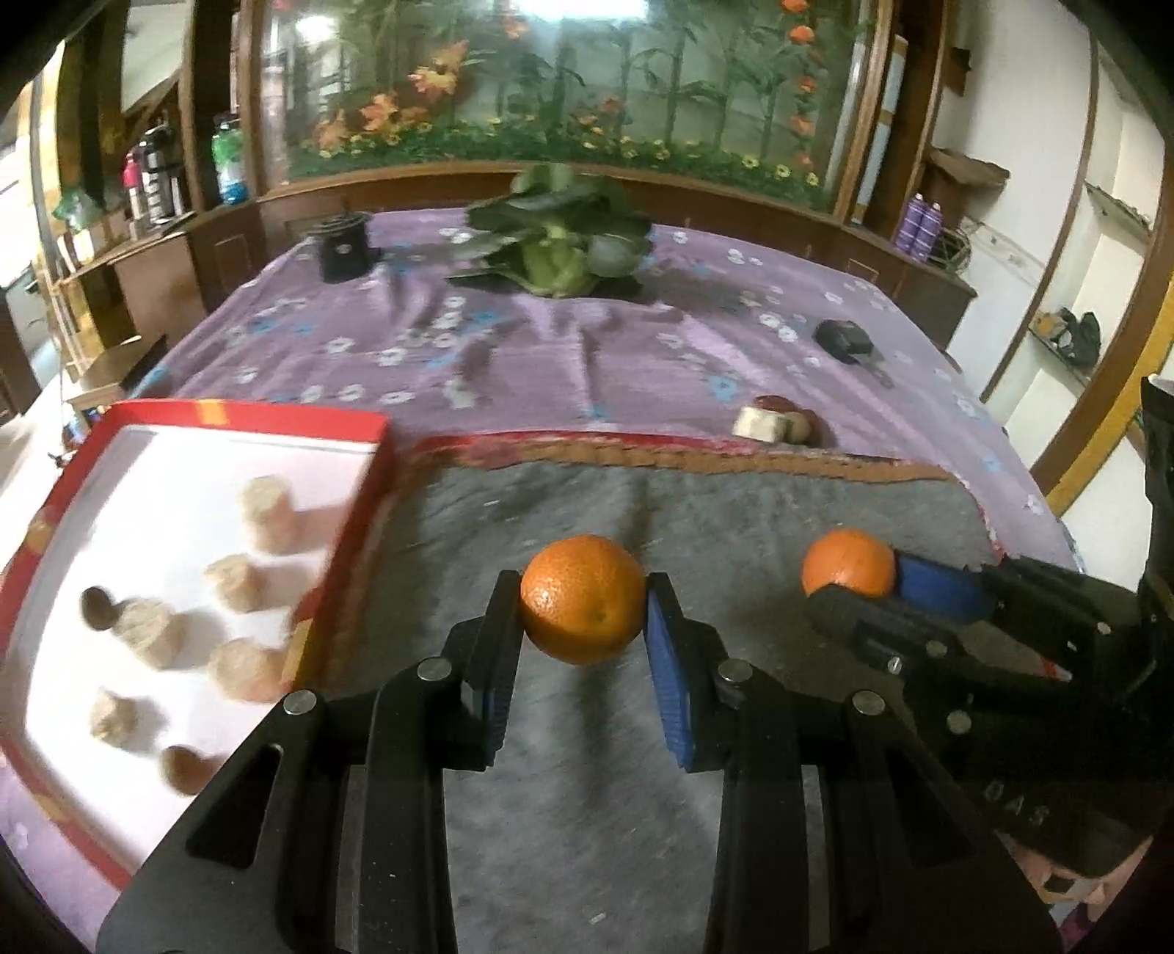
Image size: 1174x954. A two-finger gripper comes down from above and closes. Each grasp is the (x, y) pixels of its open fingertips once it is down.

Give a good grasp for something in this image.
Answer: [[205, 600], [274, 575]]

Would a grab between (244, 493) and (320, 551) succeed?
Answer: Yes

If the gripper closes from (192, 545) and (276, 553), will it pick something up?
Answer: No

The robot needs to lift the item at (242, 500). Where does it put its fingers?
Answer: [[236, 553], [316, 494]]

